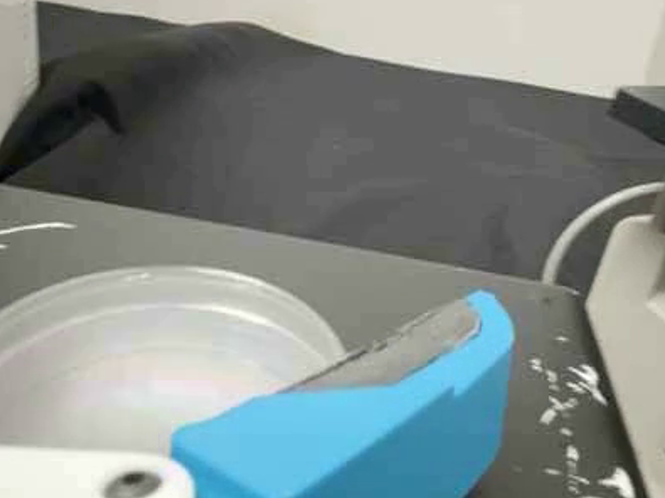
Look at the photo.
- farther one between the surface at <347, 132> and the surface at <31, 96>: The surface at <347, 132>
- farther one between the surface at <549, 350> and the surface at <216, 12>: The surface at <216, 12>
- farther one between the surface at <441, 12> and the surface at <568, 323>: The surface at <441, 12>
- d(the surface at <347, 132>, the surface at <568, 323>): 21 inches
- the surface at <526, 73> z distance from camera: 41 inches
